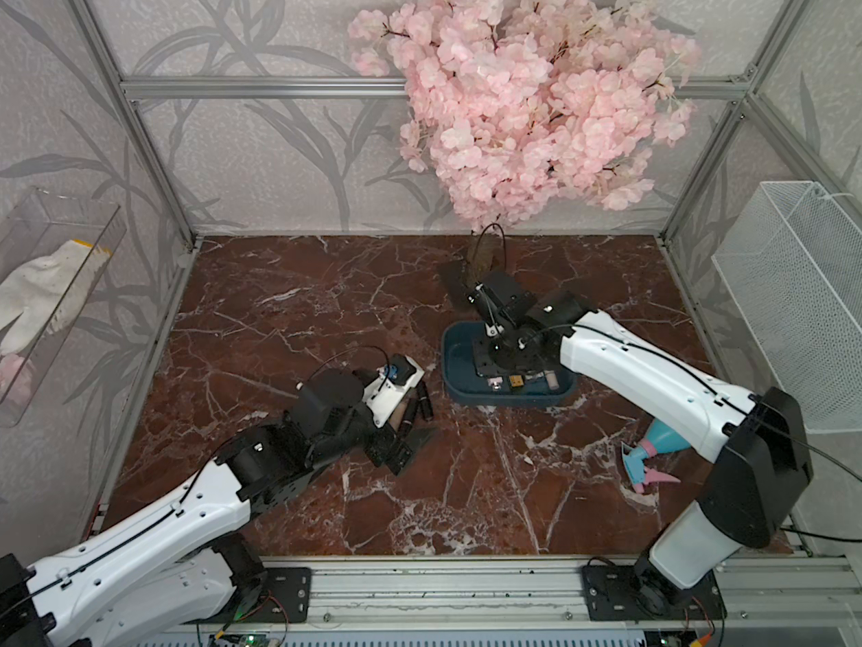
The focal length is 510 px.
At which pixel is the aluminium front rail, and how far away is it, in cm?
(786, 593), 76.8 cm
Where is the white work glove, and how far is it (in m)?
(38, 295), 0.689 m
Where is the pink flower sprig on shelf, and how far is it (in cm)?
(10, 380), 56.9 cm
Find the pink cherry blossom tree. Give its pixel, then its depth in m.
(528, 88), 0.610 m
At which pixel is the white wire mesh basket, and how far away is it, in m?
(858, 338), 0.615 m
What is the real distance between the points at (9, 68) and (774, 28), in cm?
122.8
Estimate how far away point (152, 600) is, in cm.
54.1
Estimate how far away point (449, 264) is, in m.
1.183
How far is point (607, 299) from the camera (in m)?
1.114
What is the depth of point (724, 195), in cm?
107.5
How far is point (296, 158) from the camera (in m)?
1.111
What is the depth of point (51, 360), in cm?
64.4
